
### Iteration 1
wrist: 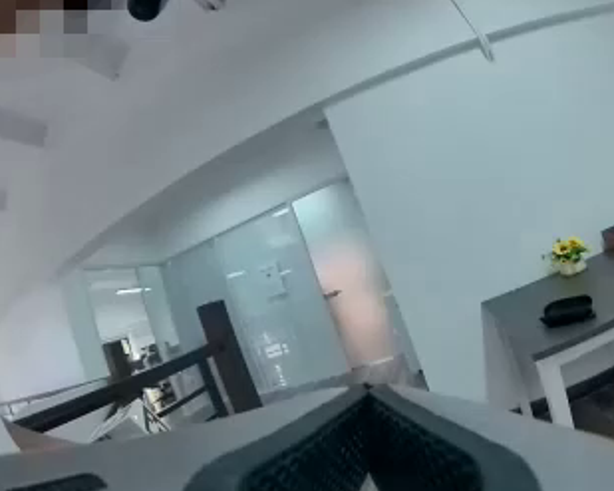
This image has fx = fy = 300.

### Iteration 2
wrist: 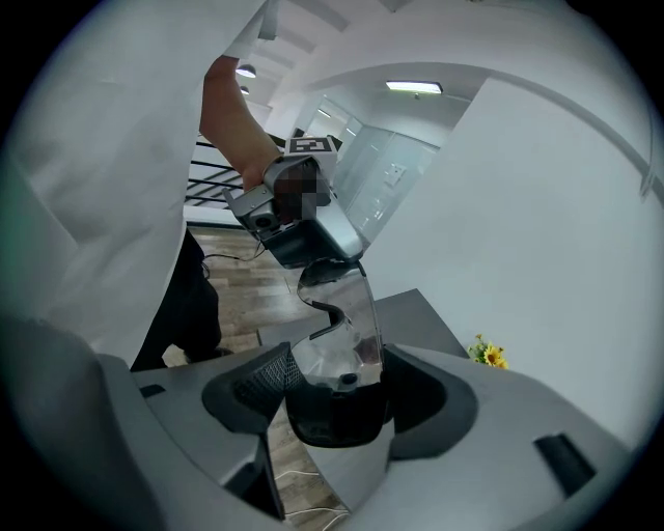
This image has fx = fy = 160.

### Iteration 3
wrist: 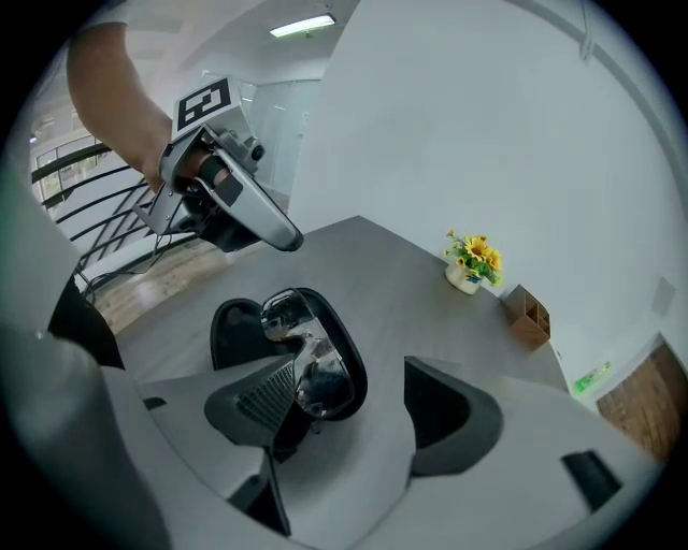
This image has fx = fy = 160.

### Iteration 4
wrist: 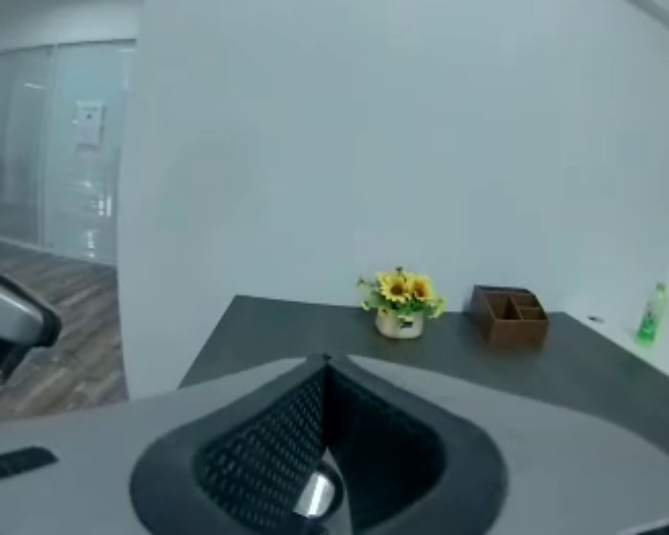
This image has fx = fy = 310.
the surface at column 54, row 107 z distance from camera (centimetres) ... 223
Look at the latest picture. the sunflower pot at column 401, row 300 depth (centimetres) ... 77
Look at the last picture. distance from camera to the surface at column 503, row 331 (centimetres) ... 83
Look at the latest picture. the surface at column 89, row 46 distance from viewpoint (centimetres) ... 207
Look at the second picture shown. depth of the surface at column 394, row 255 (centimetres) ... 92
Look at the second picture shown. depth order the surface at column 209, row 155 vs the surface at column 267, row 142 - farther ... surface at column 209, row 155
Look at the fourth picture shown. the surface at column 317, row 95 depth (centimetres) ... 80
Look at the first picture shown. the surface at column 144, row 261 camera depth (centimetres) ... 436
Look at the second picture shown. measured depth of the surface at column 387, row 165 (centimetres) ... 288
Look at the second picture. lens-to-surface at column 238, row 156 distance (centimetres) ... 17
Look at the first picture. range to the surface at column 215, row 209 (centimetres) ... 417
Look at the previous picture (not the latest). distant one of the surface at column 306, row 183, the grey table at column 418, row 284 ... surface at column 306, row 183
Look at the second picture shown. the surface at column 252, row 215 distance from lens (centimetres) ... 16
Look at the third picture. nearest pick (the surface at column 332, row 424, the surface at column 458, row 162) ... surface at column 332, row 424
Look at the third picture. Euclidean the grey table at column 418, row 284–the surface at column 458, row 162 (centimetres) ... 48
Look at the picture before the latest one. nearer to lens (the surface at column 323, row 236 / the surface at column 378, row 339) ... surface at column 378, row 339
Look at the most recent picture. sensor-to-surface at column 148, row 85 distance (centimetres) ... 75
